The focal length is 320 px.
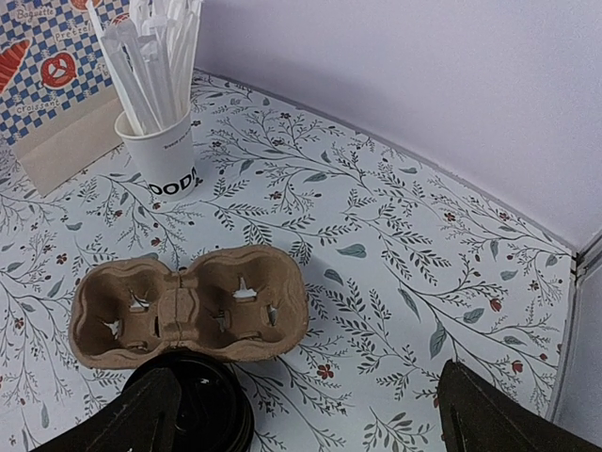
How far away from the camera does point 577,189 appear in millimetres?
331

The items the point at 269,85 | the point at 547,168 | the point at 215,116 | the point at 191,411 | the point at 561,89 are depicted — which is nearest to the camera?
the point at 191,411

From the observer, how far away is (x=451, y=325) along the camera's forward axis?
28.8 cm

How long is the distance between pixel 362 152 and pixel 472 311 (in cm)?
26.5

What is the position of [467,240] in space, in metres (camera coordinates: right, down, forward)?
(0.201, 0.020, 0.356)

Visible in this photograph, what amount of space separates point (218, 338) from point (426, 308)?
0.664 ft

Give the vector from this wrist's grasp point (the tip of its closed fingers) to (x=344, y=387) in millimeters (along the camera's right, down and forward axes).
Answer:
(35, 88, 156)

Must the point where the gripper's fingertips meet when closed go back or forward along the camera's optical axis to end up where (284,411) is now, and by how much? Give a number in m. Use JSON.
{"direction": "forward", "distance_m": 0.141}

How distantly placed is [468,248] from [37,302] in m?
0.51

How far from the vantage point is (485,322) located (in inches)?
11.37

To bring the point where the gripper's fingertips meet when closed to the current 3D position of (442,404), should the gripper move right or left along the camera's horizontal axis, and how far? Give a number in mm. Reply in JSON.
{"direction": "right", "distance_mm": 48}

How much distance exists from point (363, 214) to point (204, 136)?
267 mm

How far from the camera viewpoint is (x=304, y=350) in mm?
270

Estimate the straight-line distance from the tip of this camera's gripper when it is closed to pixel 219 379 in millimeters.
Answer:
135

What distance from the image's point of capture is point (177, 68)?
0.821 feet

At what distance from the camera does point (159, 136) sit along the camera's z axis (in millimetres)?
288

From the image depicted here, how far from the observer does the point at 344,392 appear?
0.25m

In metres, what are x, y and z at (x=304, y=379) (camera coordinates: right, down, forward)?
(0.002, 0.133, 0.254)

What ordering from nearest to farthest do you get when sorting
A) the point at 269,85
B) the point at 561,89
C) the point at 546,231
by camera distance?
the point at 561,89, the point at 546,231, the point at 269,85

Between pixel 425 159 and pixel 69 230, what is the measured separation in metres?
0.52

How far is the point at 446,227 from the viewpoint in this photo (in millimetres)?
368

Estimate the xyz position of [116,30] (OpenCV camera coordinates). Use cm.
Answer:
(-13.3, -13.9, 17.4)

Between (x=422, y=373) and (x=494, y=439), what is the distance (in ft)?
0.72

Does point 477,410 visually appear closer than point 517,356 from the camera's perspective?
Yes

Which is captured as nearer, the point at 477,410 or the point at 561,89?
the point at 477,410

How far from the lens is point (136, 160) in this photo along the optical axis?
31.9 cm

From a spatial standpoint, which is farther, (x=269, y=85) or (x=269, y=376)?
(x=269, y=85)
